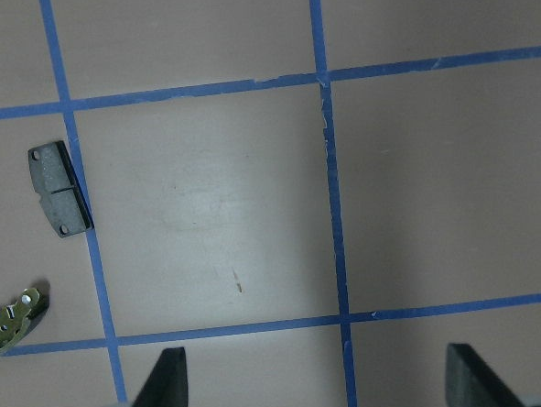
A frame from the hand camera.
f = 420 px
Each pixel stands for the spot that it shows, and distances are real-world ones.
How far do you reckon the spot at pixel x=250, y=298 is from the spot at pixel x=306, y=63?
Approx. 235 millimetres.
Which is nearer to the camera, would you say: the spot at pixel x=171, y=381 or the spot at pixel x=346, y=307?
The spot at pixel x=171, y=381.
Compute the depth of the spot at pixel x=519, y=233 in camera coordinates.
Approx. 412 millimetres.
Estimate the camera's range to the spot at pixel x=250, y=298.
Approx. 433 millimetres.
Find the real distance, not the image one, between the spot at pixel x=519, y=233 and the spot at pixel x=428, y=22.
Approx. 221 millimetres.
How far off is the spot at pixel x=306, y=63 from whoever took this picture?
Approx. 389 millimetres.
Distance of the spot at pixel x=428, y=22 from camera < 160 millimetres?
No.
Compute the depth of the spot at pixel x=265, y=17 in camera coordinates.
Approx. 383 millimetres.
